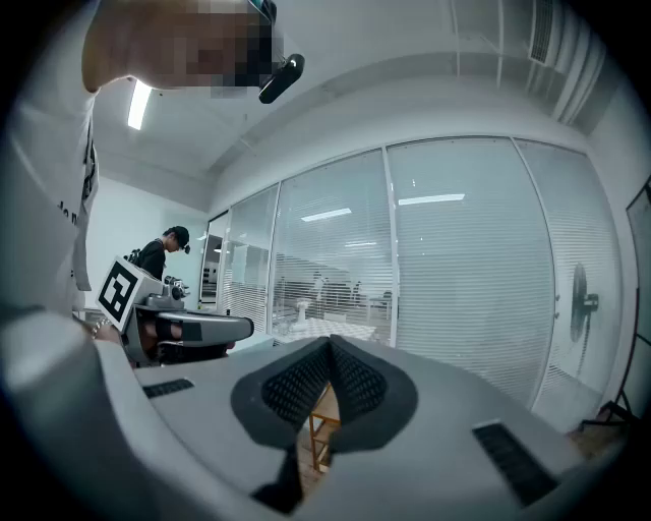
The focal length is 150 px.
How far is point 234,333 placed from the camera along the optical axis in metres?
0.131

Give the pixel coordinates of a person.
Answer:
(162,256)

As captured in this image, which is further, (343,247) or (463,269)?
(343,247)

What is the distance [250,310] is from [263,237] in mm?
757

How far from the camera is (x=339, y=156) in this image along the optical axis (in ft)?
3.877

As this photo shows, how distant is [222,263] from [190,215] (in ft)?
4.340

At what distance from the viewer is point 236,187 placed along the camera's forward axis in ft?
6.361

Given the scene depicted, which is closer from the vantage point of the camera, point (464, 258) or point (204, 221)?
point (464, 258)

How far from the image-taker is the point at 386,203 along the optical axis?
3.206 ft

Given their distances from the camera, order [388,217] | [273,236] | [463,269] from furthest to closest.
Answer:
[273,236]
[388,217]
[463,269]

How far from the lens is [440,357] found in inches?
27.13

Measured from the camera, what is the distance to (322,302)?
108.8 centimetres

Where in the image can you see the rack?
(322, 429)

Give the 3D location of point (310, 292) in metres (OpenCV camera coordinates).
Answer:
(-0.128, 0.246, 1.144)

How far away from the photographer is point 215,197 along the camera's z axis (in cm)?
228.5

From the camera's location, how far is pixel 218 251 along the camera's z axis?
7.723 ft

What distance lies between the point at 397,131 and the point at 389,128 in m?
0.087

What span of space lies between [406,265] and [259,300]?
4.219 ft

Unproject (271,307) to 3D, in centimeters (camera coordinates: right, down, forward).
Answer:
(-50.9, 43.0, 130.4)
